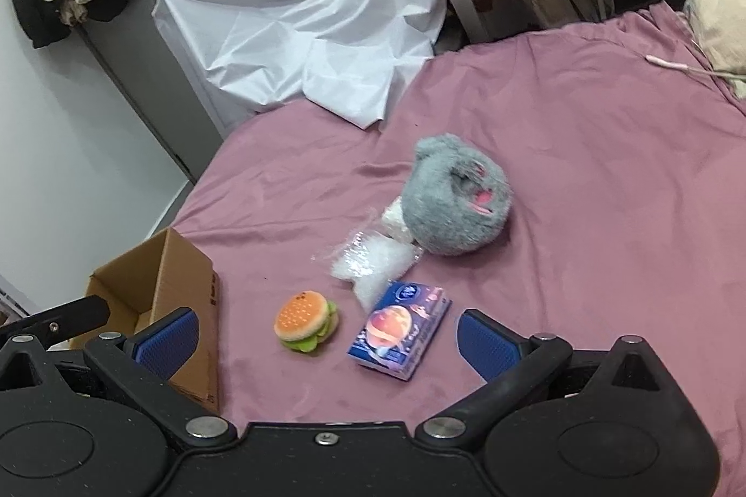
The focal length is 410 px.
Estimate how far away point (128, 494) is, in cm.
3.8
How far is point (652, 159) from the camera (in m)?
0.280
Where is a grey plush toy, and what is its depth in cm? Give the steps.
Position in the image: (455, 192)
Edges: (440, 254), (471, 147)
Size in pixels = √((471 - 440)² + (254 - 147)²) = 111 px
Actual size ≈ 8.7 cm
Distance from the camera = focal length · actual size / size in pixels = 410 · 8.7 / 111 = 32.1 cm
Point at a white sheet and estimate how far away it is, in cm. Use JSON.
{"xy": [272, 26], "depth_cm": 83.0}
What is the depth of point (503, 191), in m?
0.285
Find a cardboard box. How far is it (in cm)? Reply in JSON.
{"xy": [163, 276], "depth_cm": 37.2}
